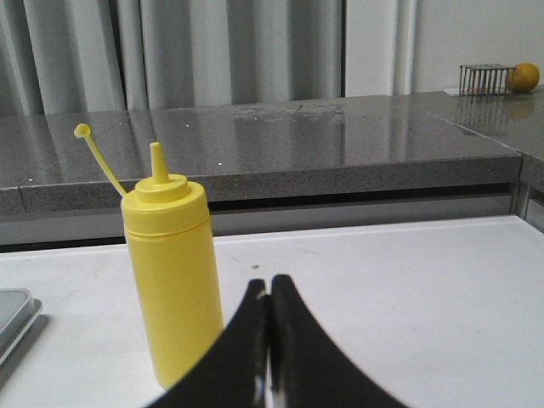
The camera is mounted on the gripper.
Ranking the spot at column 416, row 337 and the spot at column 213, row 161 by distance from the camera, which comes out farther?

the spot at column 213, row 161

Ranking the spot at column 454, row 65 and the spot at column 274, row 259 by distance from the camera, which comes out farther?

the spot at column 454, row 65

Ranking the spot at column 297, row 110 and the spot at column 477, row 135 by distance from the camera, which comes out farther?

the spot at column 297, row 110

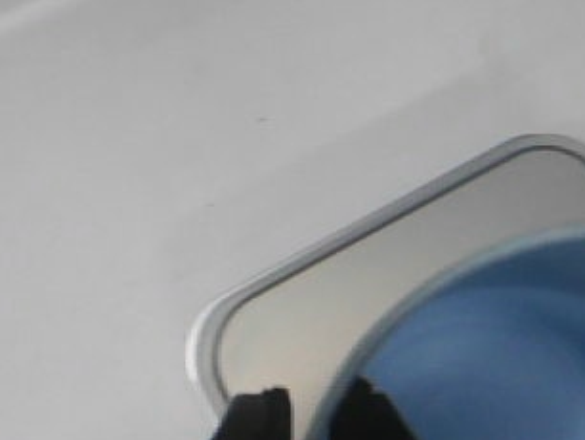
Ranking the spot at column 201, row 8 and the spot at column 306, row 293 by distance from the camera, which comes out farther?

the spot at column 201, row 8

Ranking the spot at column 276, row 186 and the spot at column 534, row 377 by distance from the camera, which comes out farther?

the spot at column 276, row 186

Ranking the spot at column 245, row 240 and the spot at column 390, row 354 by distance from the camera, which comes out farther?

the spot at column 245, row 240

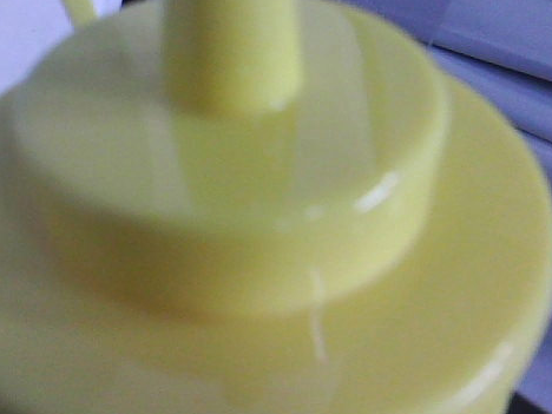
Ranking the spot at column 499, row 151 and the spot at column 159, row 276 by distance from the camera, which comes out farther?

the spot at column 499, row 151

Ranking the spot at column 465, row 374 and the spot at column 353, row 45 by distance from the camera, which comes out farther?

the spot at column 353, row 45

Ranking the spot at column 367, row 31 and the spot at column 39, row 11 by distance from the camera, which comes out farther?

the spot at column 39, row 11

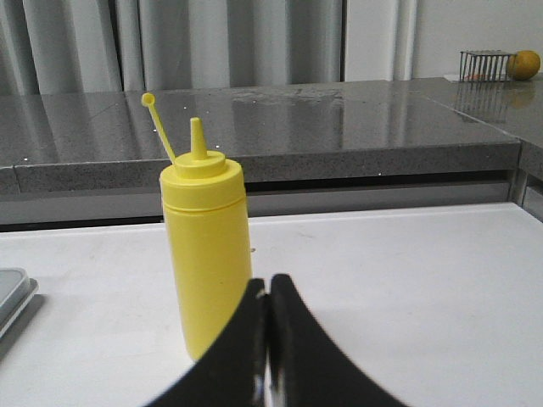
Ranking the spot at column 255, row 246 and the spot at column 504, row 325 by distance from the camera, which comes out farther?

the spot at column 255, row 246

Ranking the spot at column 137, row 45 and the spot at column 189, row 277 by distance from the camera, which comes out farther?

the spot at column 137, row 45

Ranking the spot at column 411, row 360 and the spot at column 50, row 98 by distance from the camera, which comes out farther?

the spot at column 50, row 98

